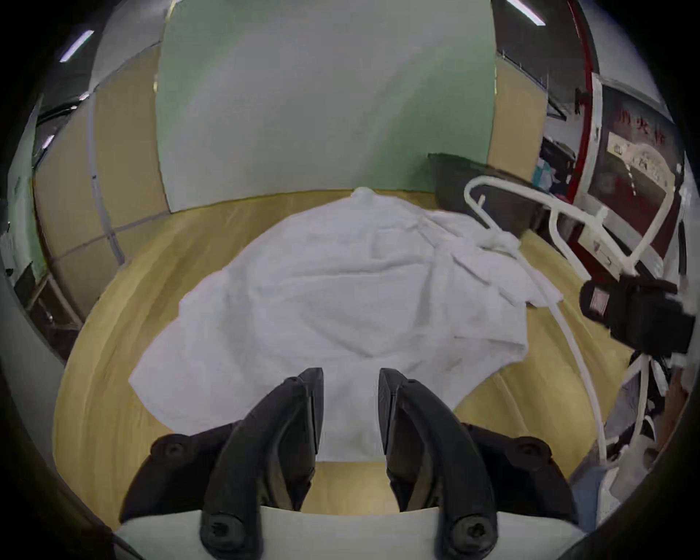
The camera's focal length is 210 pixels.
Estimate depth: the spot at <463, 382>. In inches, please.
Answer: 6.5
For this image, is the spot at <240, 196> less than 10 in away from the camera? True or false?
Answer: false
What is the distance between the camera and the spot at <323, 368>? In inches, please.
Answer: 6.9
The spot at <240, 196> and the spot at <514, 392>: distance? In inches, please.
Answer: 29.4
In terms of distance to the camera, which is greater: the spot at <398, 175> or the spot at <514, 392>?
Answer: spot at <398, 175>
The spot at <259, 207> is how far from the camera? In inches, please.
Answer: 19.5
